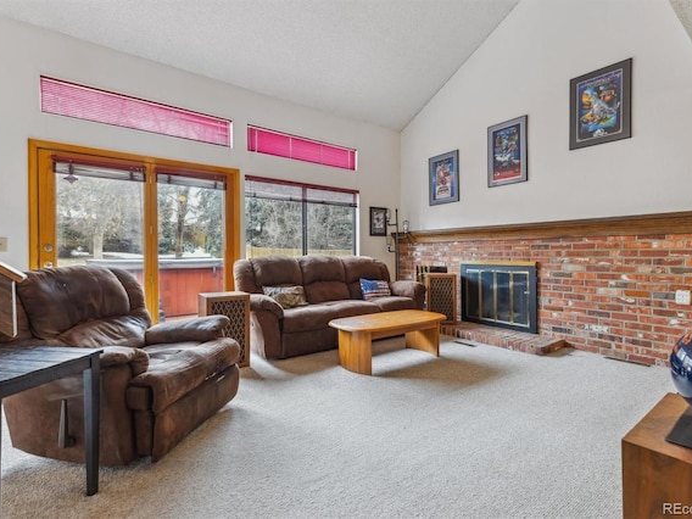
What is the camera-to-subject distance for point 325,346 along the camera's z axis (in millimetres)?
3779

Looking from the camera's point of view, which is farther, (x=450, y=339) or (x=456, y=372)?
(x=450, y=339)

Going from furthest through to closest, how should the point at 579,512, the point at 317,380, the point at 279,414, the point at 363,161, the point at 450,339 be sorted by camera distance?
1. the point at 363,161
2. the point at 450,339
3. the point at 317,380
4. the point at 279,414
5. the point at 579,512

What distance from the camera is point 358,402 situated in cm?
249

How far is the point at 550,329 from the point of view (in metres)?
4.07

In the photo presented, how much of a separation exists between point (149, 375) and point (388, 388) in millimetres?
1616

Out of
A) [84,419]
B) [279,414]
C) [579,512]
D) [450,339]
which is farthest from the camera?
[450,339]

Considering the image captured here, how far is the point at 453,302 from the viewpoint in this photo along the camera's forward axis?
15.6 ft

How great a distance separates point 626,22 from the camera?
3446 mm

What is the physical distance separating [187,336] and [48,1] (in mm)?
3077

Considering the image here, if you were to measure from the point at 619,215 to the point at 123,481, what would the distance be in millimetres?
4269

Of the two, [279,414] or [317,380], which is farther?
[317,380]

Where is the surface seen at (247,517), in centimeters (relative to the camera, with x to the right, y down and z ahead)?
(-37, 97, 142)

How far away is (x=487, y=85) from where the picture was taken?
15.3 ft

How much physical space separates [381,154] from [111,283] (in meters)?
4.39

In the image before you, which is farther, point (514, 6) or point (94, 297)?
point (514, 6)

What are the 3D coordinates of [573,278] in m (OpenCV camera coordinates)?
(2.37, 0.20, 3.88)

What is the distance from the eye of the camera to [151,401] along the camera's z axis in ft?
5.75

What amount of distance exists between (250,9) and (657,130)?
12.8 feet

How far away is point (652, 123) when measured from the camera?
3.31 m

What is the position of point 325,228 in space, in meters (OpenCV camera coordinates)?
(-0.29, -0.45, 5.44)

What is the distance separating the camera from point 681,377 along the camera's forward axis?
0.89 meters

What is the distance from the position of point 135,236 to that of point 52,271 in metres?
1.69
